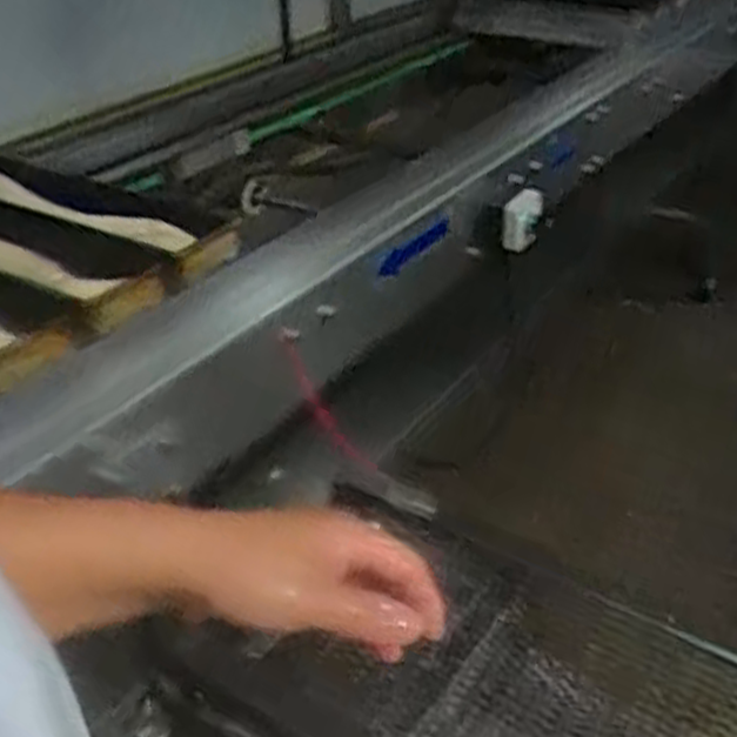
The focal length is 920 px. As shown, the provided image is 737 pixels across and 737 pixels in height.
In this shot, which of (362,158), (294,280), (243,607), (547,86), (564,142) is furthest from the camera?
(547,86)

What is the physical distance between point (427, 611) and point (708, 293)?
2.315m

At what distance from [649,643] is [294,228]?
3.131 feet

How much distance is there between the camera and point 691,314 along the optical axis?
8.732 ft

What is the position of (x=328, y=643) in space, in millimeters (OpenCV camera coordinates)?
(-26, 181, 610)

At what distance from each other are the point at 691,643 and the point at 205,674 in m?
0.315

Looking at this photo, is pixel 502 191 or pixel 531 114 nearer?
pixel 502 191

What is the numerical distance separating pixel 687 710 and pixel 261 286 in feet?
2.987

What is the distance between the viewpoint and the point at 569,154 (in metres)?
1.890

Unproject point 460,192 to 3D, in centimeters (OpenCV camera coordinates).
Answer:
(13.4, -25.8, 133.9)

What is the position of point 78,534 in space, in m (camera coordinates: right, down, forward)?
(-0.141, 0.080, 0.451)

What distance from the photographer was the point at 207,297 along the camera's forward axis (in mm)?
1385

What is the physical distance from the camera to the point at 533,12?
79.42 inches

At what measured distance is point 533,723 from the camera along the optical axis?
62.3 cm

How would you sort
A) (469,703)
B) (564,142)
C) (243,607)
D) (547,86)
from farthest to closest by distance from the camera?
(547,86) > (564,142) > (469,703) > (243,607)

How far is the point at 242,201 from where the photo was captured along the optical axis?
1.408 meters

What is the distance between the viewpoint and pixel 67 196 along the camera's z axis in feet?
3.553

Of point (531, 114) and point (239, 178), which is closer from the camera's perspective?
point (239, 178)

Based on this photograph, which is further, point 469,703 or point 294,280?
point 294,280

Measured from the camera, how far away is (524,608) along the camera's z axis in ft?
2.132

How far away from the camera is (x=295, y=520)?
0.458m

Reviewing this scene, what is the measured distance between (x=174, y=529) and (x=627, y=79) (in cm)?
198.3

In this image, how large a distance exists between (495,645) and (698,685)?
0.445 ft
